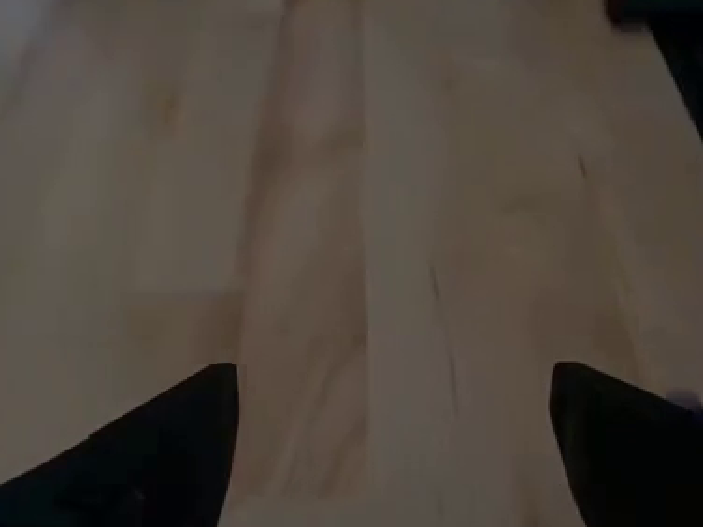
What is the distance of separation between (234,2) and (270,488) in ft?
0.929

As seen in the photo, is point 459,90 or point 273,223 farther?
point 459,90

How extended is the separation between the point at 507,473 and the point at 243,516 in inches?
3.27

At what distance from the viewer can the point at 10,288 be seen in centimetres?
23.9

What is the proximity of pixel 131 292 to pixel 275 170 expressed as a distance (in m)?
0.083

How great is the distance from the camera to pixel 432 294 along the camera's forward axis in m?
0.229

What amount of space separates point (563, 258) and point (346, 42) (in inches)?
6.74

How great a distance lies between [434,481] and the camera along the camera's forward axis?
0.187m

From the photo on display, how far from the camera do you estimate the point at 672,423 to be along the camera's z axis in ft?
0.260

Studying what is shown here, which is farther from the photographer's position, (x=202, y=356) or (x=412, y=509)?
(x=202, y=356)

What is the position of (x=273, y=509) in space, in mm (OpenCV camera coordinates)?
(-24, 76, 183)

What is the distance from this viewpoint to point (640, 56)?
0.311m

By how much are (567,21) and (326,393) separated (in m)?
0.249

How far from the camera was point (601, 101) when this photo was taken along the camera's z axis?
0.292 m

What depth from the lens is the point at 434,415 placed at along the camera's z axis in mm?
200

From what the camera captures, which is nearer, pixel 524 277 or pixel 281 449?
pixel 281 449

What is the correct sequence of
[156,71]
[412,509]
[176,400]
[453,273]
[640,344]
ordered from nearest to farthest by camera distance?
[176,400]
[412,509]
[640,344]
[453,273]
[156,71]

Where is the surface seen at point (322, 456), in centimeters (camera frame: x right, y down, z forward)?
(-0.9, 6.3, 19.3)

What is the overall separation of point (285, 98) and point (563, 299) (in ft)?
0.545

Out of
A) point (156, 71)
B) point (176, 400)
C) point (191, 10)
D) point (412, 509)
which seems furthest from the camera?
point (191, 10)

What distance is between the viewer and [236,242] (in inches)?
9.77

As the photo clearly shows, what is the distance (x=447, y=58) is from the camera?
316mm

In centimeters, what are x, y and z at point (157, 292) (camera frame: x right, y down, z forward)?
(-7.6, 1.1, 23.5)
